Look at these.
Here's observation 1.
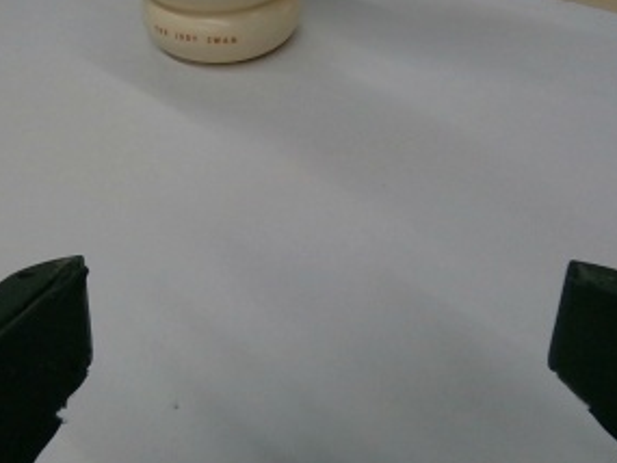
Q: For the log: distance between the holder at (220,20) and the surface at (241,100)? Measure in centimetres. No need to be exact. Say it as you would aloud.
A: five centimetres
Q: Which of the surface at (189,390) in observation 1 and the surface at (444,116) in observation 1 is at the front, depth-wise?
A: the surface at (189,390) in observation 1
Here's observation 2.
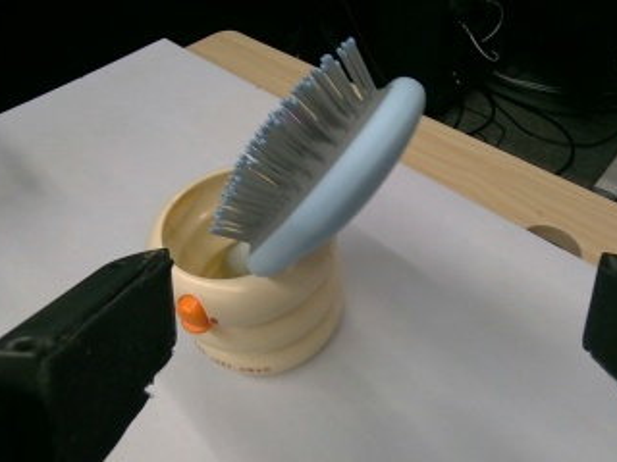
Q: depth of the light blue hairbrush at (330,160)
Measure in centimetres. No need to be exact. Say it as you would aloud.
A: twelve centimetres
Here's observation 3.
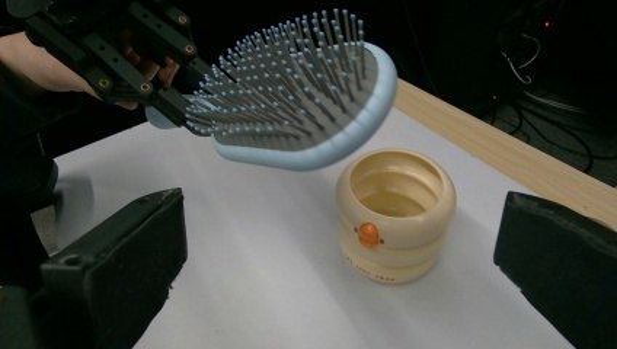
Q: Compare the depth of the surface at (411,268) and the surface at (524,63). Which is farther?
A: the surface at (524,63)
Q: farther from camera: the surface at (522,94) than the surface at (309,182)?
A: yes
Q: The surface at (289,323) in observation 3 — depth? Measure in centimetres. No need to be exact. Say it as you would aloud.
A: thirty centimetres
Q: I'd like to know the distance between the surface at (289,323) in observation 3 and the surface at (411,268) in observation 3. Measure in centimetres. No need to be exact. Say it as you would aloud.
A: twelve centimetres
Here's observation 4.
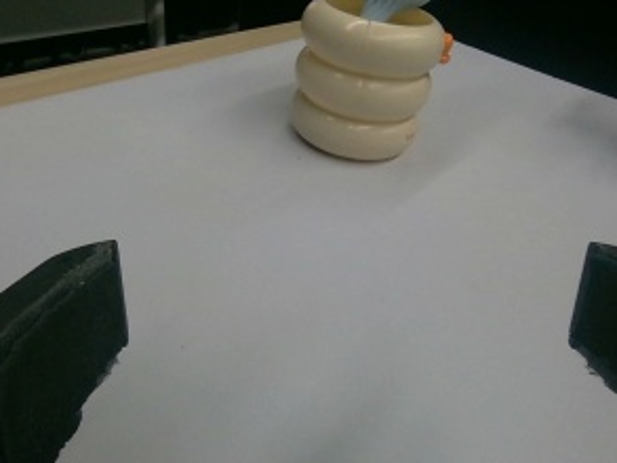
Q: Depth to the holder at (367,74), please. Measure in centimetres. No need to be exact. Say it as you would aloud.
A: thirty centimetres
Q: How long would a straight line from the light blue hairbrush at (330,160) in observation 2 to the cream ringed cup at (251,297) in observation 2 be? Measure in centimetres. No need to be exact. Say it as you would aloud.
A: ten centimetres
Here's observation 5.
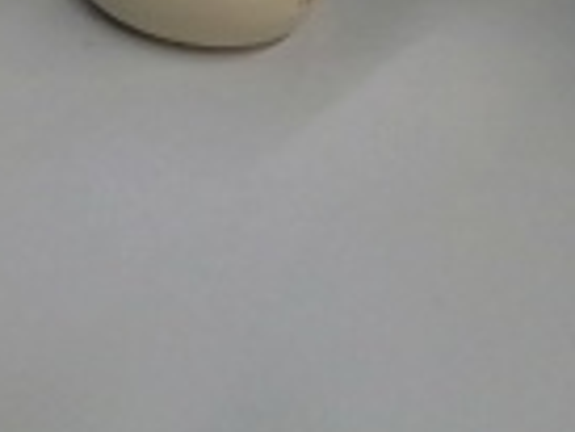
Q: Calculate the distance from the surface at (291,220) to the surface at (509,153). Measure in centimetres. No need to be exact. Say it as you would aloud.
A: ten centimetres
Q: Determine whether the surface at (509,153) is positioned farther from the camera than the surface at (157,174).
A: yes
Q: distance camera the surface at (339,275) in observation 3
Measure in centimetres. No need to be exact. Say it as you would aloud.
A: thirty-two centimetres
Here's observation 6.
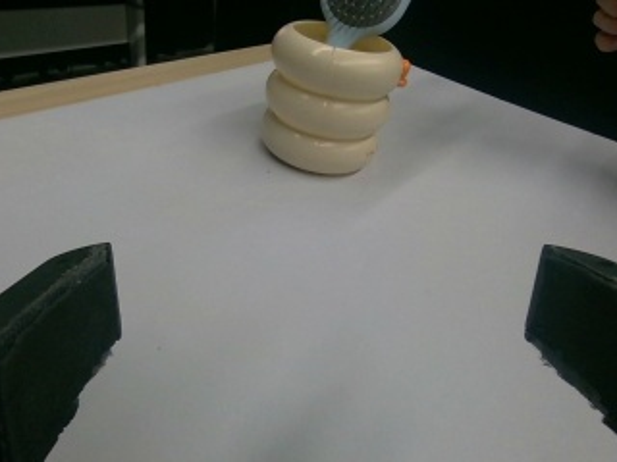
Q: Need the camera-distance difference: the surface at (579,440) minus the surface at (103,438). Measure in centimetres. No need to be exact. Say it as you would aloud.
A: five centimetres
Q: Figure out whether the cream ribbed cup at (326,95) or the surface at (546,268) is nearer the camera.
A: the surface at (546,268)
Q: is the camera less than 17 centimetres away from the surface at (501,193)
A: no
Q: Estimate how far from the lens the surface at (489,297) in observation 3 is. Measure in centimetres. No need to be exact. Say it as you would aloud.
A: twenty-nine centimetres
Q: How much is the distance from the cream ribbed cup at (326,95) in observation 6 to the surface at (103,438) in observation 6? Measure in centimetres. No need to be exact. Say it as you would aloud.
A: twenty-five centimetres
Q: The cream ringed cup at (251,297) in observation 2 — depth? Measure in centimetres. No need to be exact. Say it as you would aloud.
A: twenty centimetres
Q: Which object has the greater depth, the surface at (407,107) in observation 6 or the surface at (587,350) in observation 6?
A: the surface at (407,107) in observation 6
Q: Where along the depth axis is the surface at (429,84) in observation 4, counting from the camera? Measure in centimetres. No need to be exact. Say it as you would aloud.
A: thirty-three centimetres
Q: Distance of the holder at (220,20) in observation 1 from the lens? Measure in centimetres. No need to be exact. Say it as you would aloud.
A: twenty-six centimetres
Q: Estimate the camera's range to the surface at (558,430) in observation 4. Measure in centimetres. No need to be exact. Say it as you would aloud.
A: twenty centimetres
